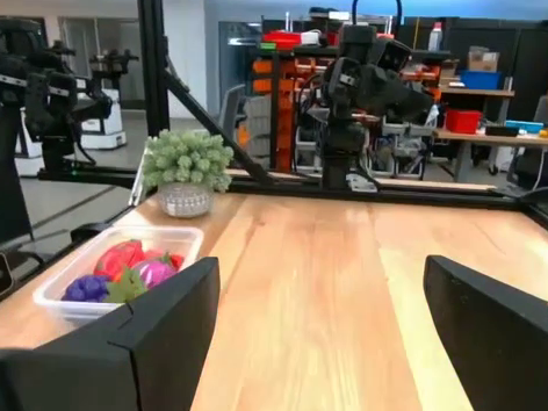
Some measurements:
Find the distance between the spot at pixel [44, 13] and the camera. Report lengths in m. Leave out the unit. 4.56
Which of these is closer to the viewer: the spot at pixel [531, 110] or the spot at pixel [286, 207]? spot at pixel [286, 207]
distance from camera to the spot at pixel [249, 321], in m? Leave out the unit. 0.38
